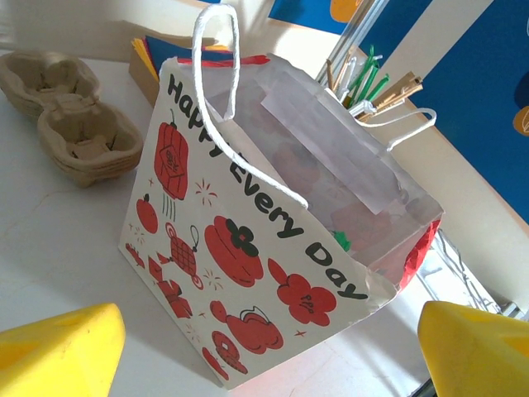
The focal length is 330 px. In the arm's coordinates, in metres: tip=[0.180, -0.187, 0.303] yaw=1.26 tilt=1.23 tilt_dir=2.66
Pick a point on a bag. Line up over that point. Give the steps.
Bag: at (249, 273)
Going straight down, the gripper lands: below the image
Gap right in the image ≈ 0.036 m
Gap up in the image ≈ 0.080 m
Image right, in the arm's axes = (cos(yaw), sin(yaw)) = (cos(1.26), sin(1.26)) = (0.306, 0.952)
Image up, in the arm's axes = (-sin(yaw), cos(yaw)) = (-0.952, 0.306)
Move = gap right · image right + gap up · image up = 0.036 · (0.306, 0.952) + 0.080 · (-0.952, 0.306) = (-0.065, 0.059) m
Target = tip + move = (0.180, -0.187) + (-0.065, 0.059) = (0.115, -0.128) m
Distance to move = √((-0.065)² + 0.059²) = 0.088 m
Already lined up (within 0.02 m)? 0.088 ≥ 0.02, so no
